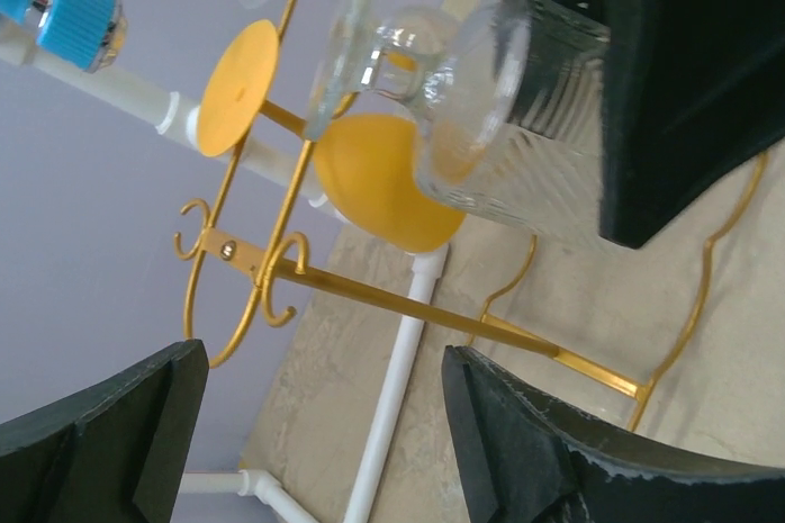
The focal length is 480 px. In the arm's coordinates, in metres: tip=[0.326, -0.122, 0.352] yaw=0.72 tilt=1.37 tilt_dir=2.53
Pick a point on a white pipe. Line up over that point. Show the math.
White pipe: at (366, 480)
Going straight down, the gripper lands at: (681, 431)
Gap right in the image ≈ -0.305 m
Gap up in the image ≈ -0.028 m
Image right, in the arm's axes = (cos(yaw), sin(yaw)) = (cos(0.72), sin(0.72)) = (0.752, 0.659)
Image up, in the arm's axes = (-sin(yaw), cos(yaw)) = (-0.659, 0.752)
Move = gap right × image right + gap up × image up = -0.305 × (0.752, 0.659) + (-0.028) × (-0.659, 0.752) = (-0.211, -0.222) m
New position = tip + move = (0.326, -0.122) + (-0.211, -0.222) = (0.115, -0.344) m
Distance to move = √((-0.211)² + (-0.222)²) = 0.306 m
Lined up before moving (within 0.02 m)? 0.306 ≥ 0.02, so no
